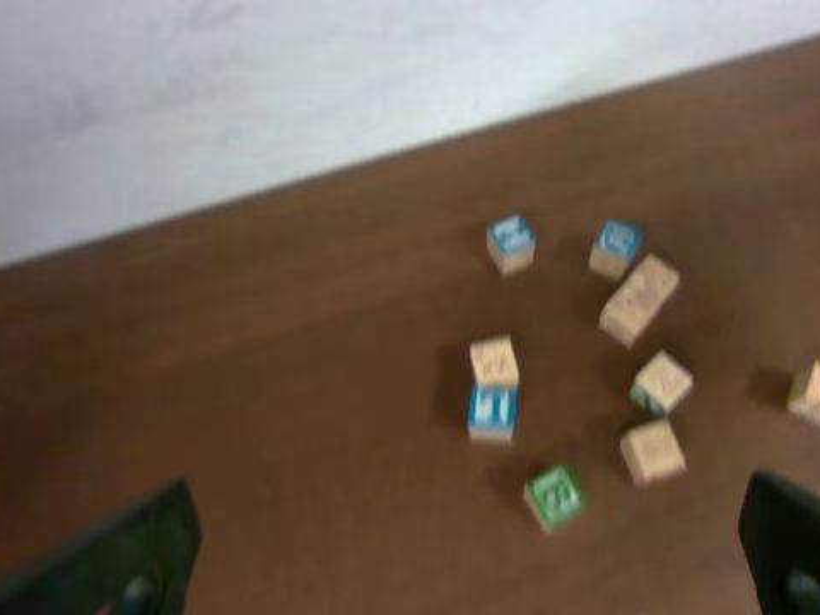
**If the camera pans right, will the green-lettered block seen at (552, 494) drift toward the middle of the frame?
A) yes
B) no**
A) yes

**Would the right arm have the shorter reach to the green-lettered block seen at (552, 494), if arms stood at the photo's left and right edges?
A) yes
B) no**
A) yes

